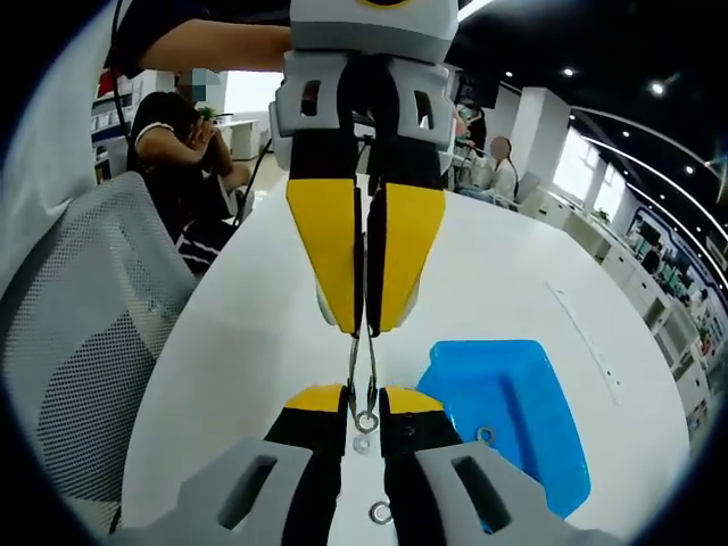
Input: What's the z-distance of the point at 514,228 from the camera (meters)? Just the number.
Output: 0.60
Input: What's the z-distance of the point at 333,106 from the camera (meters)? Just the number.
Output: 0.07
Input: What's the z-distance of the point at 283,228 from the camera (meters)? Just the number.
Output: 0.36
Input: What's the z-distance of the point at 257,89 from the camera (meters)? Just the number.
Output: 3.01
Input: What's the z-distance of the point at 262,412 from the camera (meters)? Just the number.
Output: 0.15
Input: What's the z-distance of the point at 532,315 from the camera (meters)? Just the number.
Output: 0.30
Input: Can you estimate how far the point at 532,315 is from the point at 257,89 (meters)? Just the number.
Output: 4.91
